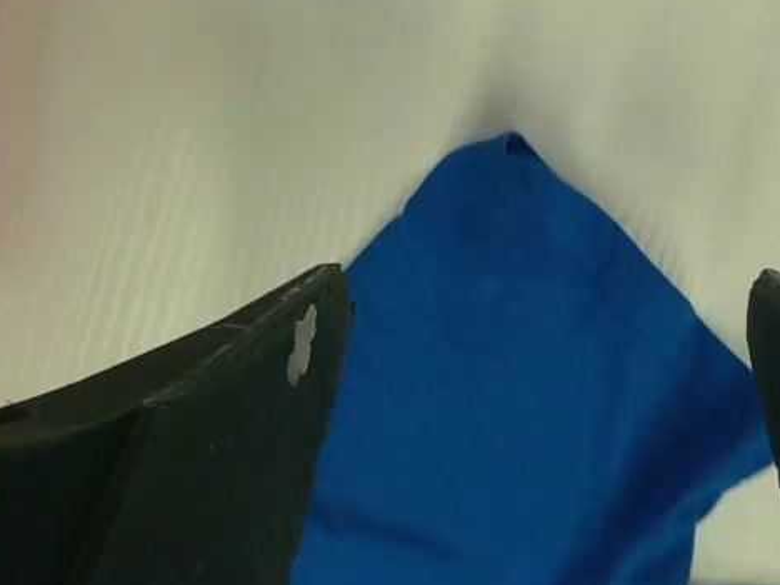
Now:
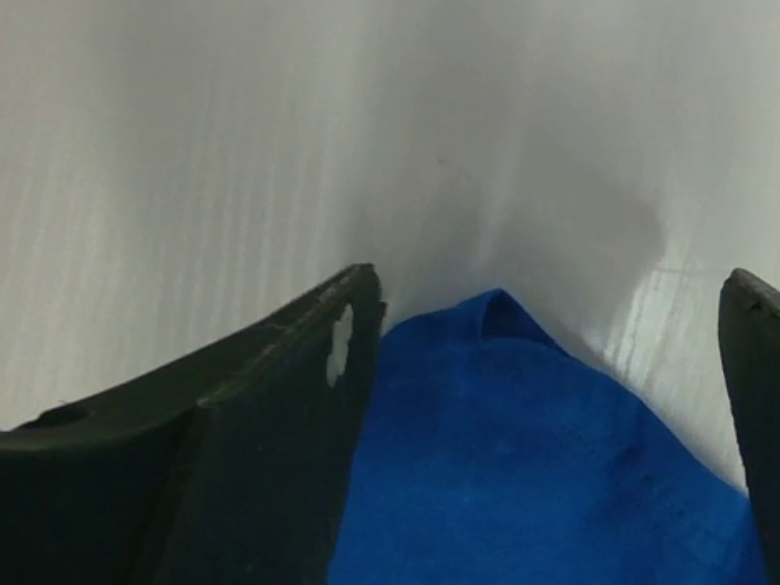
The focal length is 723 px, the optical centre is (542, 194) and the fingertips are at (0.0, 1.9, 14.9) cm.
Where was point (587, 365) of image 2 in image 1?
[576, 190]
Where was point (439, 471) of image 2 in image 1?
[470, 263]
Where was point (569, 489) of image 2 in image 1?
[565, 286]
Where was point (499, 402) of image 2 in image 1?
[513, 213]
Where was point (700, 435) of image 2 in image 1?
[658, 250]
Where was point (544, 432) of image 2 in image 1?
[546, 244]
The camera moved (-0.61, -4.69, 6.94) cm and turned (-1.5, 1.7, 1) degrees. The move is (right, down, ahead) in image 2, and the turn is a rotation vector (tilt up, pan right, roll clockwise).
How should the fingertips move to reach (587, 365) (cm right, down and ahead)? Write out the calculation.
Same point in image 1: (576, 190)
Lens distortion: small
Without the rotation = (576, 190) rotated by (1.5, -1.7, -1) degrees = (554, 171)
Parallax in y = 171 - 365 = -194 px
Pixels from centre = 171 - 194 = -23 px
Depth = (focal length × move down - pixels from centre × move ahead) / parallax = (723 × (-4.69) - (-23) × 6.94) / (-194) = (-3390.87 - (-159.62)) / (-194) = -3231.25 / (-194) = 16.7 cm
Right of the camera = (x - centre x) × depth / focal length = (587 - 542) × 16.7 / 723 = 1.0 cm
Down from the camera = (y - centre y) × depth / focal length = (365 - 194) × 16.7 / 723 = 3.9 cm
Offset = (right, down, depth) - fingertips = (1.0, 3.9, 16.7) - (0.0, 1.9, 14.9) = (1.0, 2.0, 1.8) cm
Would closing now pinch that exact spot? no
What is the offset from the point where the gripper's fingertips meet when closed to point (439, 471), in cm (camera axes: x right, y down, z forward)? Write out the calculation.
Same point in image 1: (470, 263)
Lens distortion: small
Without the rotation = (470, 263) rotated by (1.5, -1.7, -1) degrees = (449, 246)
Parallax in y = 246 - 471 = -225 px
Pixels from centre = 246 - 194 = 52 px
Depth = (focal length × move down - pixels from centre × move ahead) / parallax = (723 × (-4.69) - 52 × 6.94) / (-225) = (-3390.87 - 360.88) / (-225) = -3751.75 / (-225) = 16.7 cm
Right of the camera = (x - centre x) × depth / focal length = (439 - 542) × 16.7 / 723 = -2.4 cm
Down from the camera = (y - centre y) × depth / focal length = (471 - 194) × 16.7 / 723 = 6.4 cm
Offset = (right, down, depth) - fingertips = (-2.4, 6.4, 16.7) - (0.0, 1.9, 14.9) = (-2.4, 4.5, 1.8) cm
Would closing now pinch that exact spot? no
